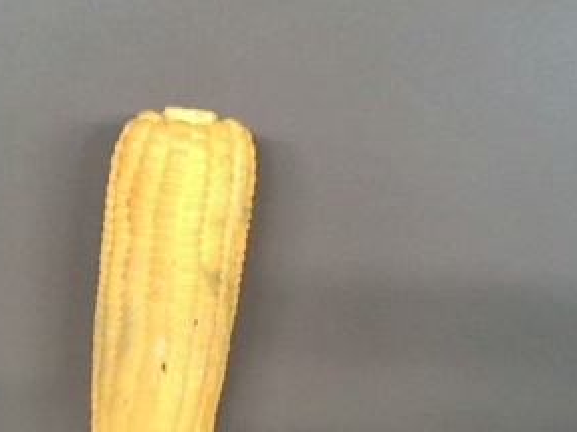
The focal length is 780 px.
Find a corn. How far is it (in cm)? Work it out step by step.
Pixel: (182, 178)
Opposite edges: (95, 317), (231, 333)
Size in pixels = √((231 - 95)² + (333 - 317)²) = 137 px
True size ≈ 4.8 cm
Distance from the camera = focal length · true size / size in pixels = 780 · 4.8 / 137 = 27.3 cm
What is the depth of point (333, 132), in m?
0.292
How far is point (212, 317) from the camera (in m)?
0.267
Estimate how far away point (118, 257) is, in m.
0.265
